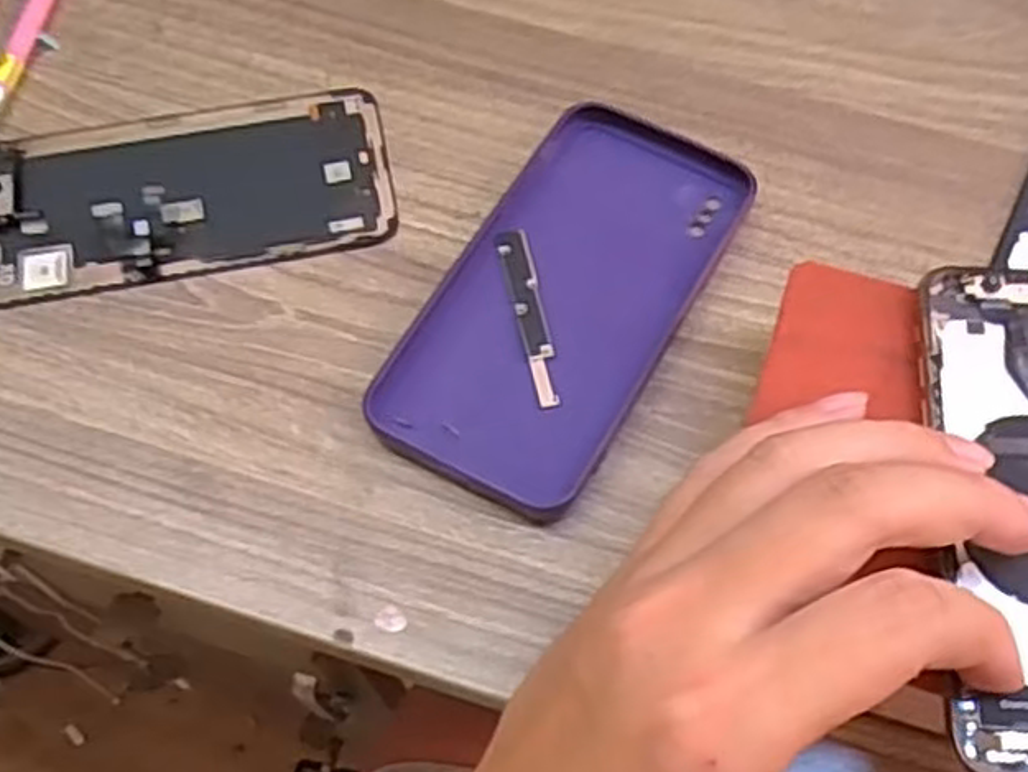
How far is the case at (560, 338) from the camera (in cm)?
33.8
